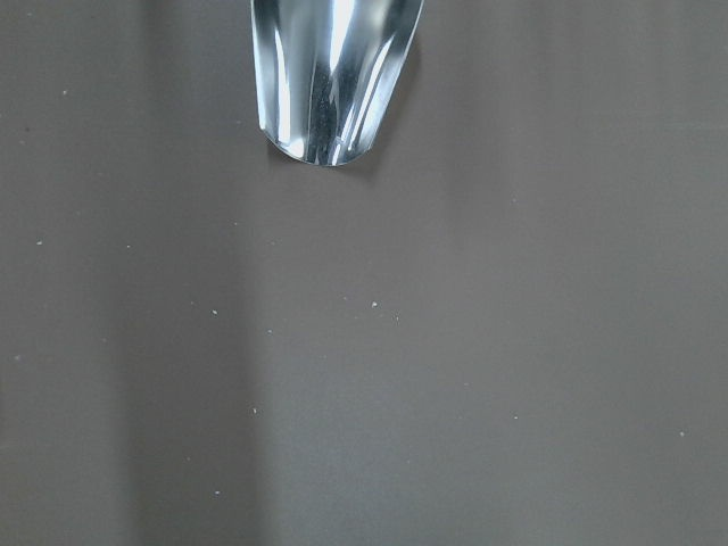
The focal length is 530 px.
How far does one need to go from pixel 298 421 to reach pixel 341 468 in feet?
0.14

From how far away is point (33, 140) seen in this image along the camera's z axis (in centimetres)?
33.1

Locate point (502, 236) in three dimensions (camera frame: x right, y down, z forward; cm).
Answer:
(9.0, -2.3, 34.5)

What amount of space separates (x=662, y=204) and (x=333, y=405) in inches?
10.02

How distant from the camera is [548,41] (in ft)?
1.11

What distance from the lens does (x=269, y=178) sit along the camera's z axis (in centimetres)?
33.7

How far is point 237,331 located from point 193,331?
28 mm

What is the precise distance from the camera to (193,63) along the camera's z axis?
33.2cm

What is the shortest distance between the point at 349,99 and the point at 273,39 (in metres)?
0.06

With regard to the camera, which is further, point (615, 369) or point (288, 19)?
point (615, 369)

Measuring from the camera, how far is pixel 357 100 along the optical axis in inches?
12.39

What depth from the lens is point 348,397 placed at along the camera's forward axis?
1.137 ft

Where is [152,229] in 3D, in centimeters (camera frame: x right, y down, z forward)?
(-13.6, -2.7, 33.6)

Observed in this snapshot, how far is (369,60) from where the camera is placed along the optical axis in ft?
1.01

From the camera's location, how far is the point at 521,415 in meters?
0.35

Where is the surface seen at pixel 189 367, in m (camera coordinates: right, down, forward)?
(-0.114, 0.063, 0.342)

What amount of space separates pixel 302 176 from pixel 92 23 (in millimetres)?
161

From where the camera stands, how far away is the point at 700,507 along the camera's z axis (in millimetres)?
360

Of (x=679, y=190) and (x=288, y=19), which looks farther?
(x=679, y=190)

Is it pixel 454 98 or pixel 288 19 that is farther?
pixel 454 98

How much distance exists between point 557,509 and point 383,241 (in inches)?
8.52
